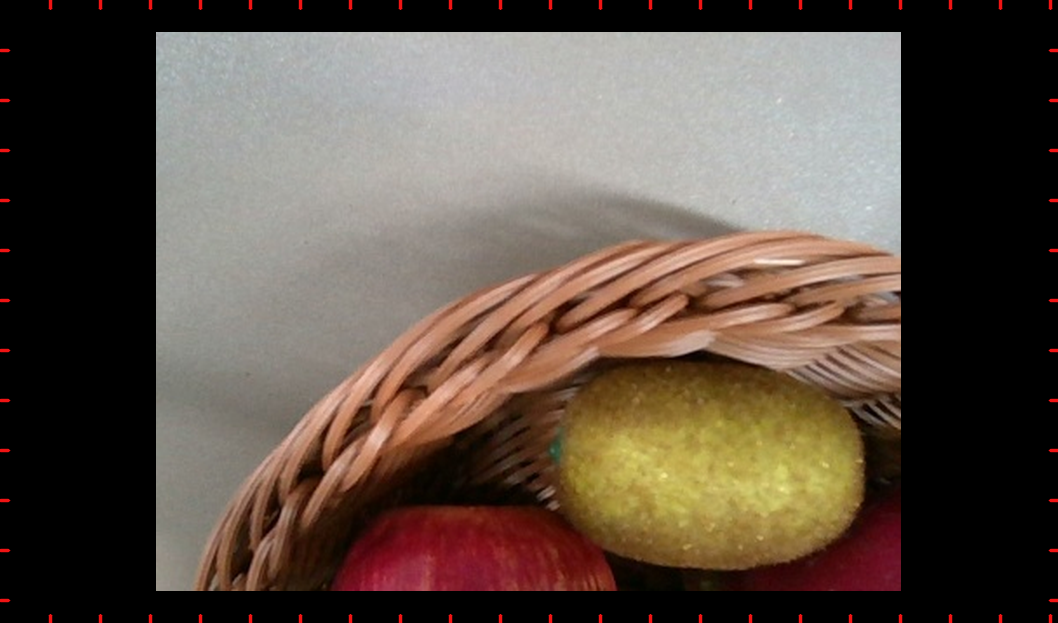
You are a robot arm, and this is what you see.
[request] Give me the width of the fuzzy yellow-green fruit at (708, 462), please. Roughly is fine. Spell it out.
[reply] Forty-three millimetres
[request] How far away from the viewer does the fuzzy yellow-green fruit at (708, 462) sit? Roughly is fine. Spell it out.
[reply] One hundred thirty millimetres
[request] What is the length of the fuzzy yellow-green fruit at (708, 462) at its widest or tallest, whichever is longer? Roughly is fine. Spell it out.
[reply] Sixty-four millimetres
